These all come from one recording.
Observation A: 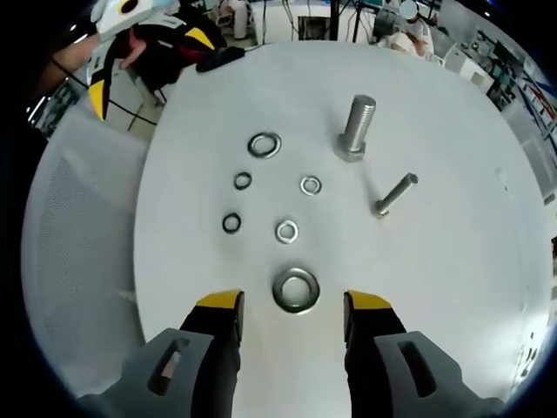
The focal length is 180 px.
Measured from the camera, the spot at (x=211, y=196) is 7 inches away.
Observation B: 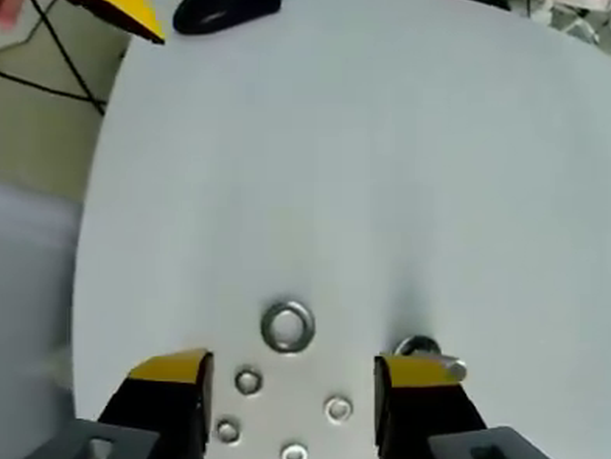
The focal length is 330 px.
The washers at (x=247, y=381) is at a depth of 8 inches.
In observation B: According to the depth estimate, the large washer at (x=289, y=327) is 8 inches from the camera.
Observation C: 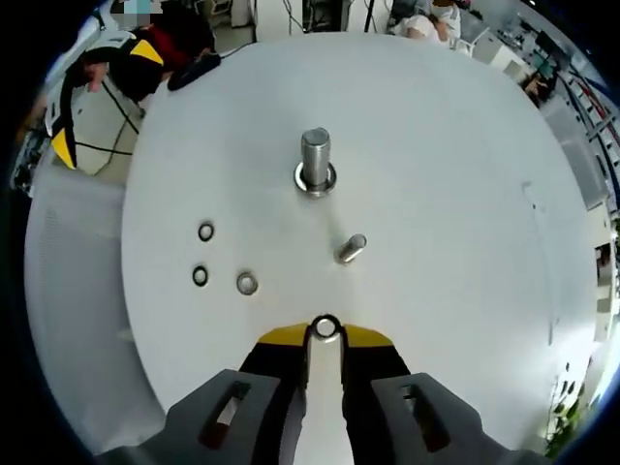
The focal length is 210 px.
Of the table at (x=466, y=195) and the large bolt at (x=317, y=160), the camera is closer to the large bolt.
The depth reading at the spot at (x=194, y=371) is 6 inches.
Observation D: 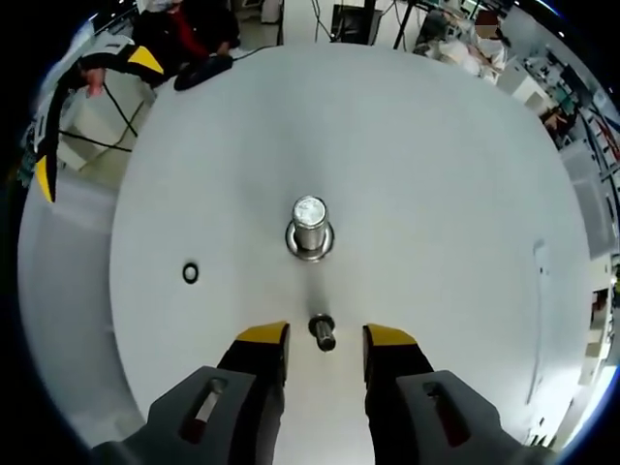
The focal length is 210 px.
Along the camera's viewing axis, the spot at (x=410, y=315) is 6 inches out.
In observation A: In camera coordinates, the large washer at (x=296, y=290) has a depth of 5 inches.
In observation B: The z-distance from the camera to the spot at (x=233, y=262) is 9 inches.
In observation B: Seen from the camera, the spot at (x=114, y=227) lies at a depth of 9 inches.
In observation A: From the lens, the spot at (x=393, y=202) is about 5 inches away.
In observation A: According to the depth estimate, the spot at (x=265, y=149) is 7 inches from the camera.
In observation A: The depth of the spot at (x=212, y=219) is 6 inches.
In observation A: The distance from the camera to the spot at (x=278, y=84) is 9 inches.
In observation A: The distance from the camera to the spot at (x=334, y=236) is 6 inches.
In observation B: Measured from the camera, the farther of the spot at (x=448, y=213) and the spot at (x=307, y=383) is the spot at (x=448, y=213).
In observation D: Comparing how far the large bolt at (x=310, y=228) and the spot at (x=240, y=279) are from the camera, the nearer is the large bolt at (x=310, y=228).
